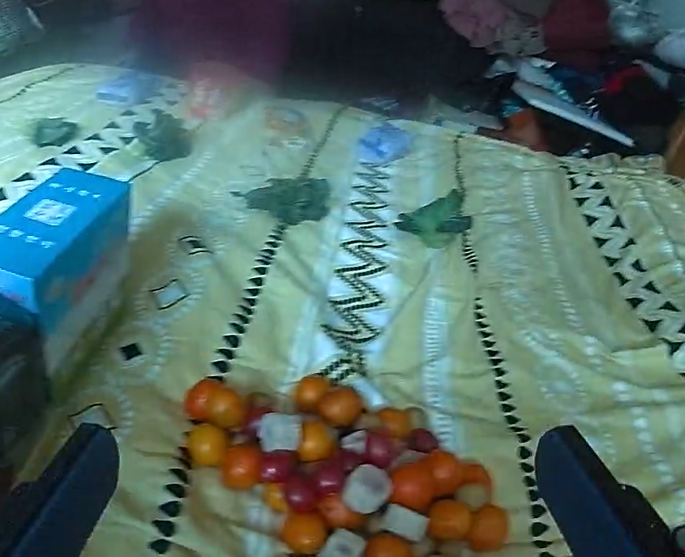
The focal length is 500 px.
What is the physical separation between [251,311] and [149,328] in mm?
121

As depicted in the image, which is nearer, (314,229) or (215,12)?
(314,229)

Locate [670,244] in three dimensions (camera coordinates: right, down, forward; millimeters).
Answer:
(668, -74, 856)

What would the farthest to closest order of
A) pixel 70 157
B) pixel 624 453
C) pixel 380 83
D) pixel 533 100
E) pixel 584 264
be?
pixel 380 83 → pixel 533 100 → pixel 584 264 → pixel 70 157 → pixel 624 453

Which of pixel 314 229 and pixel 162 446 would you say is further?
pixel 314 229

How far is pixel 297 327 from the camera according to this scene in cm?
55.3

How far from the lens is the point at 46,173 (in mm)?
689

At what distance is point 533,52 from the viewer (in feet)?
4.503

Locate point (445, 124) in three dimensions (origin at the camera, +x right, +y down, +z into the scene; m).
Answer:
(0.314, -0.467, 1.442)

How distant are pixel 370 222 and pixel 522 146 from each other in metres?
0.826

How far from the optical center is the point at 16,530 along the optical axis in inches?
2.45

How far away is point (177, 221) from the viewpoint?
65.8 centimetres

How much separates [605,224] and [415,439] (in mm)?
759

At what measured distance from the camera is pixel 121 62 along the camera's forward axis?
1512 mm

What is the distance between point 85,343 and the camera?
1.374 feet

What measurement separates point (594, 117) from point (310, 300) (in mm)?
1247

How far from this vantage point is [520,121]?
145.2cm

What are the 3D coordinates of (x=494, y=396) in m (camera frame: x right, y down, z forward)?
(0.175, 0.134, 0.543)

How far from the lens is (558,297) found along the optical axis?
30.34 inches

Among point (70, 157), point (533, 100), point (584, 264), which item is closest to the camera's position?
point (70, 157)

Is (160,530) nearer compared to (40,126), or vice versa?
(160,530)

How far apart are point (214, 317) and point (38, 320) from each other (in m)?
0.226

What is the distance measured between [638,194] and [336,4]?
1.077 metres
